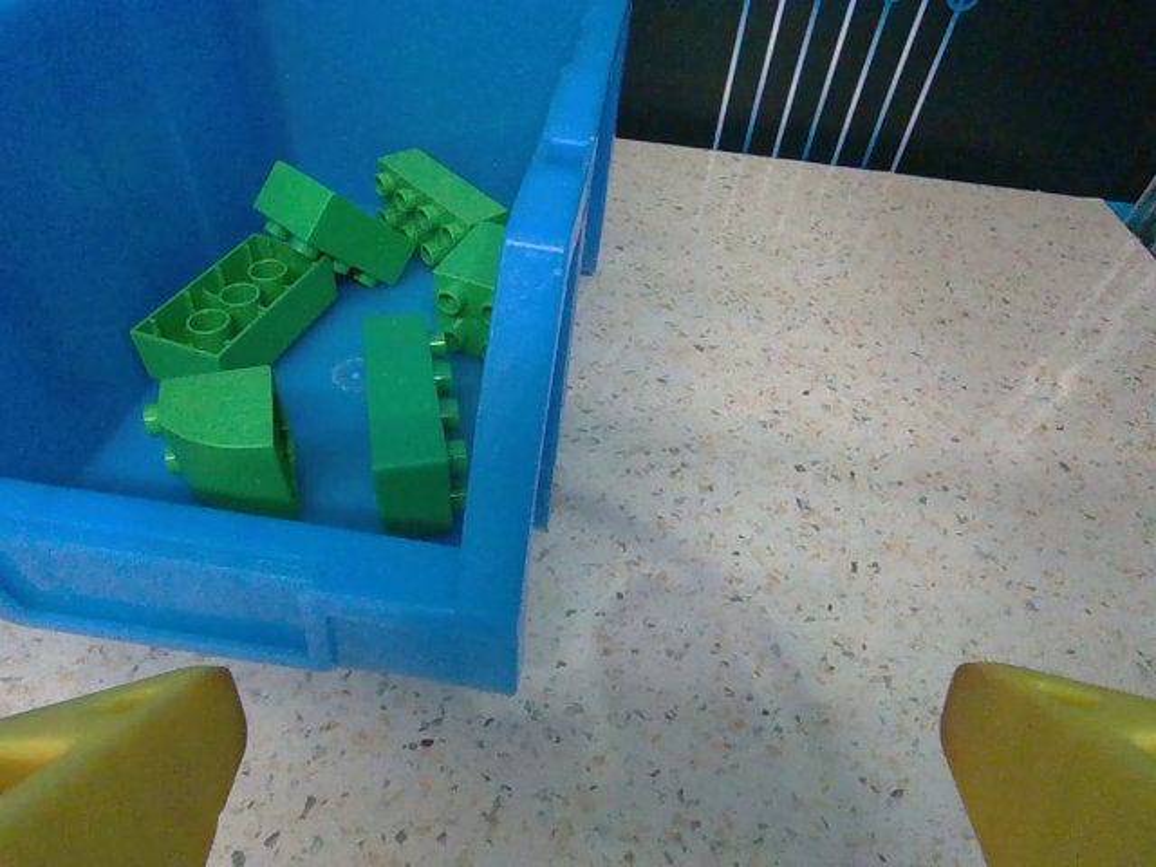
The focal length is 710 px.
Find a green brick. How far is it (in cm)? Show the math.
Location: (318, 221)
Opposite edges: (262, 189), (401, 272)
Size in pixels = sqrt((401 - 262)^2 + (272 - 189)^2) = 162 px
True size ≈ 5.6 cm
Distance = focal length * true size / size in pixels = 710 * 5.6 / 162 = 24.5 cm
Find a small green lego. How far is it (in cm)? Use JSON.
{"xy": [419, 465], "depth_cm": 18.0}
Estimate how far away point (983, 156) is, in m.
0.42
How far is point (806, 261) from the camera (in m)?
0.33
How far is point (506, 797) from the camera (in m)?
0.16
